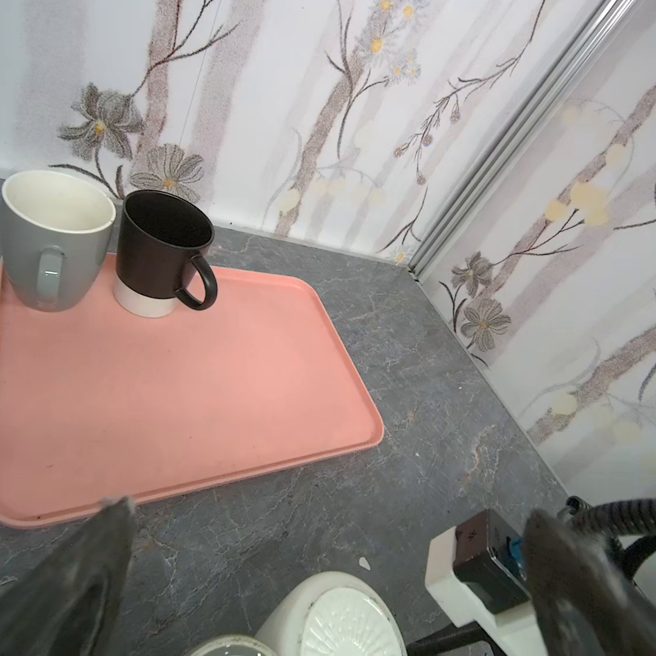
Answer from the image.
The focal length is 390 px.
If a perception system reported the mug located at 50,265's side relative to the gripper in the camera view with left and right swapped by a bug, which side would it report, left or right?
Right
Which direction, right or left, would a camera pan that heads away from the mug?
Right
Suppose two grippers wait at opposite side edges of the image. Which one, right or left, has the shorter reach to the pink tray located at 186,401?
Left
